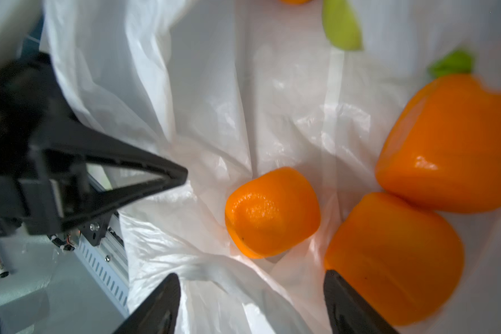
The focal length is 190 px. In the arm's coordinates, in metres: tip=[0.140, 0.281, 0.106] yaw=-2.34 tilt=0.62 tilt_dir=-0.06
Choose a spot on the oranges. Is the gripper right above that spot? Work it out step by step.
Oranges: at (272, 212)
Going straight down, the gripper lands at: (274, 245)
Gap right in the picture: about 0.000 m
Gap up in the picture: about 0.022 m
Picture right, in the arm's axes = (cos(yaw), sin(yaw)) = (cos(-2.34), sin(-2.34)) = (-0.696, -0.718)
Picture up, in the arm's axes = (-sin(yaw), cos(yaw)) = (0.718, -0.696)
Move = gap right * picture right + gap up * picture up = 0.000 * (-0.696, -0.718) + 0.022 * (0.718, -0.696) = (0.016, -0.015) m
Target = tip + move = (0.140, 0.281) + (0.016, -0.015) = (0.156, 0.266) m
Length of the move = sqrt(0.016^2 + (-0.015)^2) = 0.022 m
Lined up (within 0.02 m)? 0.022 >= 0.02, so no
